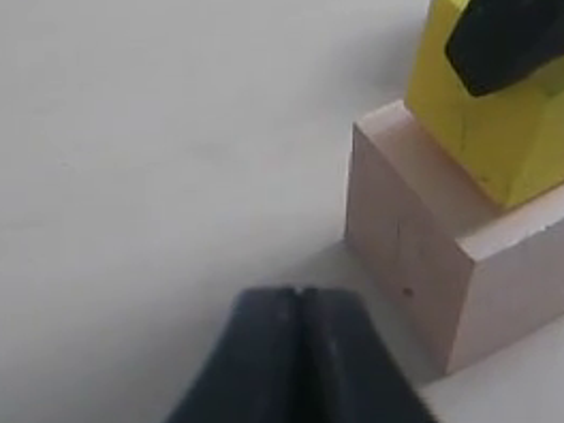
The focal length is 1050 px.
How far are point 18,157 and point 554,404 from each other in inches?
10.34

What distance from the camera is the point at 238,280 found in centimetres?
45.8

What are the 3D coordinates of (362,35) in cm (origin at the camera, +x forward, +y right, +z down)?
(55.6, 4.3, -9.4)

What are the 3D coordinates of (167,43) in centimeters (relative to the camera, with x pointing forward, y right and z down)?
(54.9, -6.0, -8.8)

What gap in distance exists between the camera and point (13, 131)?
50.7cm

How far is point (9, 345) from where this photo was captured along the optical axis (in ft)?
1.433

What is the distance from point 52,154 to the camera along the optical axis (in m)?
0.499

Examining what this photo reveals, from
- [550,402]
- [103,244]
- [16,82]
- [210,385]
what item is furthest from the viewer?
[16,82]

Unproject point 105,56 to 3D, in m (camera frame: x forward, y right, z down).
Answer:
(0.541, -0.091, -0.080)

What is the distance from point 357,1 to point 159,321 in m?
0.226

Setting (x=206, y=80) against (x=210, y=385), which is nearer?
(x=210, y=385)

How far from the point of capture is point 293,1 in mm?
572

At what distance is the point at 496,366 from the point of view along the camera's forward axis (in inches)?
17.16

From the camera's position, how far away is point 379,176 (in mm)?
410

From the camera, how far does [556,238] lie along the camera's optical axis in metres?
0.391

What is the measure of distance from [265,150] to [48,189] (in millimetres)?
103

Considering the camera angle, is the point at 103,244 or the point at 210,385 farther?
the point at 103,244

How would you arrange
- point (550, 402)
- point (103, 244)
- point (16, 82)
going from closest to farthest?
point (550, 402), point (103, 244), point (16, 82)

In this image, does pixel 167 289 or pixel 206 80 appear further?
pixel 206 80

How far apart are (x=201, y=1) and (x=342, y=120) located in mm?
115

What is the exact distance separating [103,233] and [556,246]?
7.74 inches

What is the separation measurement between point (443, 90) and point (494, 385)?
0.133m

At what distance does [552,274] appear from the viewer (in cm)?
41.2
